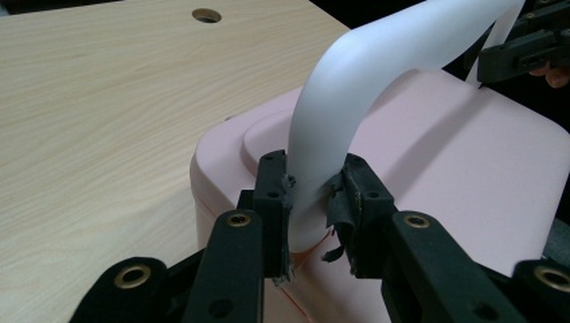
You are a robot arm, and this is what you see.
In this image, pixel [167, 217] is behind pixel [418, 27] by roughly 7.3 inches.
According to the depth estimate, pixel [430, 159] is 7.1 inches from the camera.
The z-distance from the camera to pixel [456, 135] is 7.8 inches.
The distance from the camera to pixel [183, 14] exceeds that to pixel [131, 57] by 3.7 inches.
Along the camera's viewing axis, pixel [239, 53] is 17.9 inches out.
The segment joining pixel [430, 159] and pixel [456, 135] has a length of 1.4 inches.
